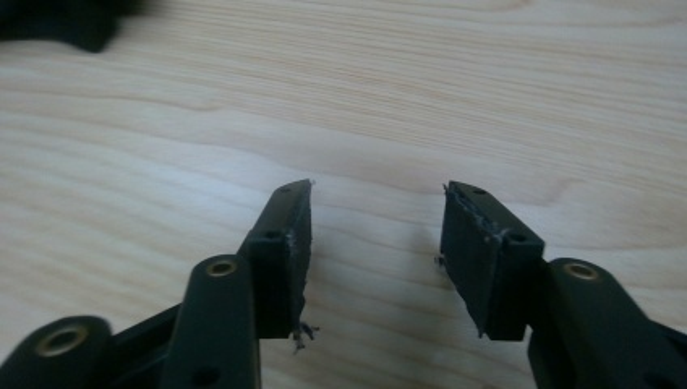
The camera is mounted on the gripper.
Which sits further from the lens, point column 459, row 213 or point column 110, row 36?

point column 110, row 36

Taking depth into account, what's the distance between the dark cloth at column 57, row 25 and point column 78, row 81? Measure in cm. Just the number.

3.0

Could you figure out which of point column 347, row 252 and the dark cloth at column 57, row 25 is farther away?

dark cloth at column 57, row 25

